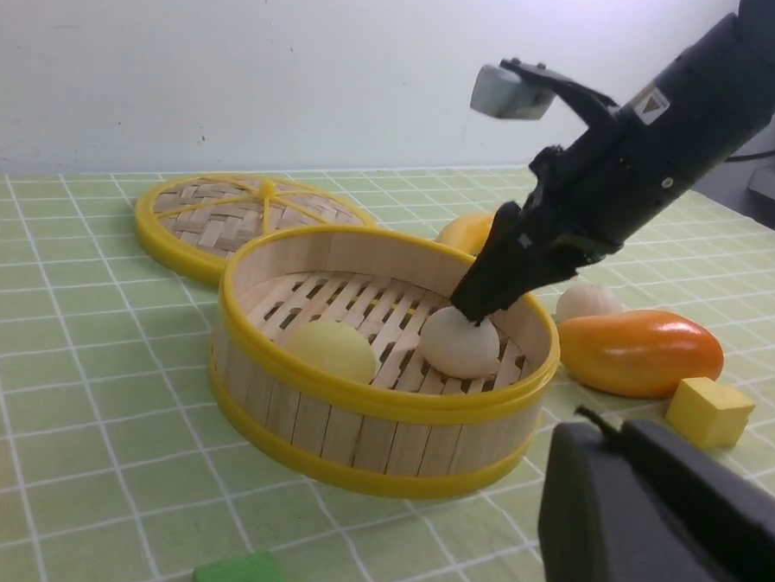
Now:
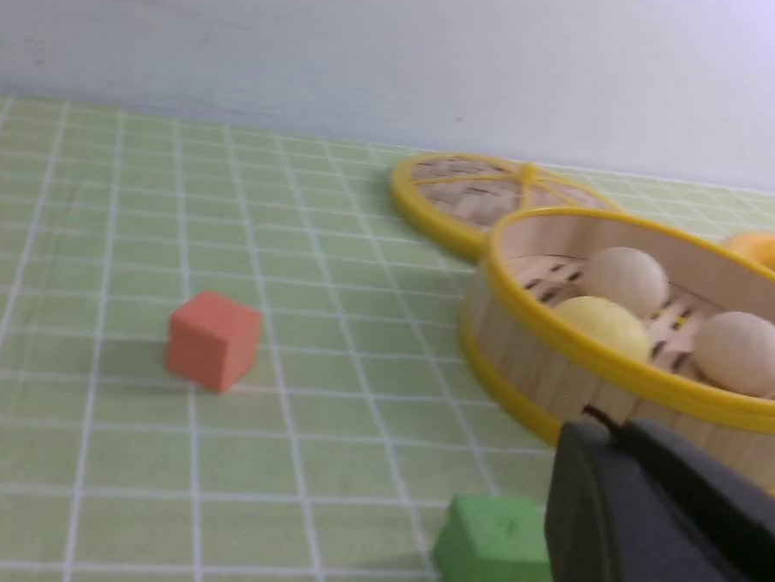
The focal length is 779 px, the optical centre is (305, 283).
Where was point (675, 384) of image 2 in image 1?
[390, 397]
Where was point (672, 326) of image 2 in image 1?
[400, 324]
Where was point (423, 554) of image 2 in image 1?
out of view
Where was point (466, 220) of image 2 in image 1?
[211, 248]
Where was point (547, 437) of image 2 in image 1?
[295, 466]
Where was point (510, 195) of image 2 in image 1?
[252, 215]
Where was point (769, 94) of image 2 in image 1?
[476, 76]
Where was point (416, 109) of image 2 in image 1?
[155, 132]
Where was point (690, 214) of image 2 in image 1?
[424, 198]
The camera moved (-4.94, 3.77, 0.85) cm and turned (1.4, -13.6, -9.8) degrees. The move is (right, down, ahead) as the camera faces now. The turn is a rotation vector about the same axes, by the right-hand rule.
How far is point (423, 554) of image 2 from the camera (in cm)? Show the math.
Match in image 1: out of view, so can't triangulate
Estimated depth ≈ 32.6 cm
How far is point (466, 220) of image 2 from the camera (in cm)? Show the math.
Match in image 1: (211, 248)
Lens distortion: small
With the camera's turn undone = (211, 248) rotated by (-1.4, 13.6, 9.8) degrees = (402, 267)
Shift in x = 402 - 466 = -64 px
Pixels from centre = 402 - 305 = 97 px
Depth = (focal length · move right - pixels from centre · move ahead) / shift = (779 · (-4.94) - 97 · 0.85) / (-64) = (-3848.26 - 82.45) / (-64) = -3930.71 / (-64) = 61.4 cm
